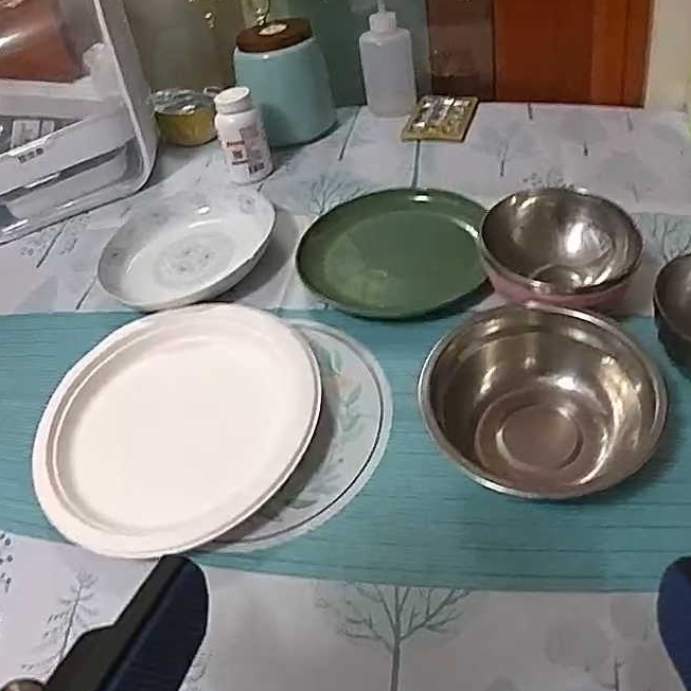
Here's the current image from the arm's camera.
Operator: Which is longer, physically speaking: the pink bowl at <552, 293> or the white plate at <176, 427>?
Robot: The white plate.
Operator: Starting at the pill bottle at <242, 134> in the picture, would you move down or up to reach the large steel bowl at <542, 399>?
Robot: Down.
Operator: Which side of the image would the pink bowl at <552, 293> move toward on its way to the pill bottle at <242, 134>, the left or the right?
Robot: Left.
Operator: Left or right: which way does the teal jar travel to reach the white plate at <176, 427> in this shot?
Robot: Left.
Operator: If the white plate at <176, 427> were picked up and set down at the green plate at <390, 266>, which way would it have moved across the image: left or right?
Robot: Right.
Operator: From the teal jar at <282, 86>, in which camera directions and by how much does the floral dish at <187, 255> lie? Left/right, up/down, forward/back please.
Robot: Left by 2.8 inches / down by 8.1 inches / back by 2.5 inches.
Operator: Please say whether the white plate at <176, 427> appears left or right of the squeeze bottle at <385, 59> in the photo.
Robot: Left.
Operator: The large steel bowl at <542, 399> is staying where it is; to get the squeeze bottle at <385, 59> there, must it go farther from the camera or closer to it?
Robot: Closer.
